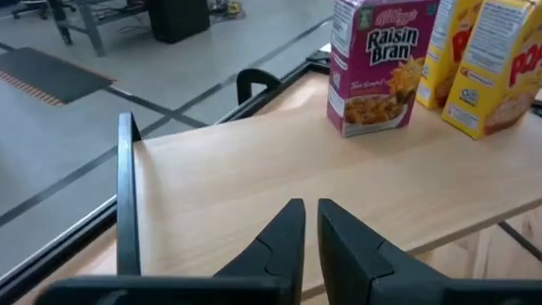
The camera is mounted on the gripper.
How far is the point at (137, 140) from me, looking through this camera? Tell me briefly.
Around 12.2 inches.
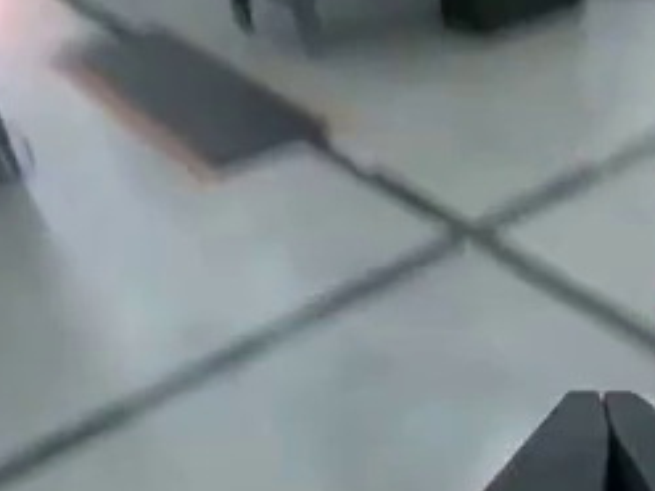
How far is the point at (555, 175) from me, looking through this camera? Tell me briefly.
Around 97.0 inches.
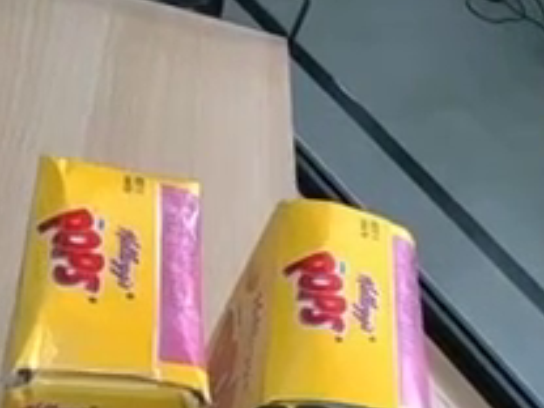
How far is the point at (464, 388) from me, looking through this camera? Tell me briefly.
Around 23.0 inches.
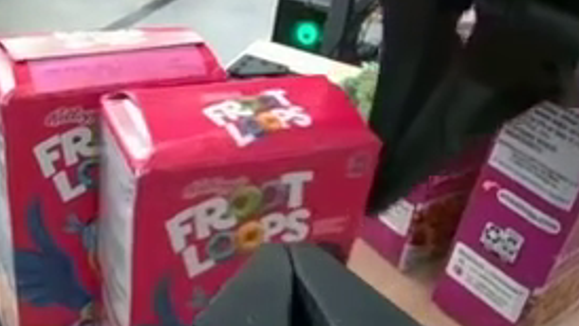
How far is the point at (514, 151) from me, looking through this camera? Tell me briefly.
Around 10.8 inches.
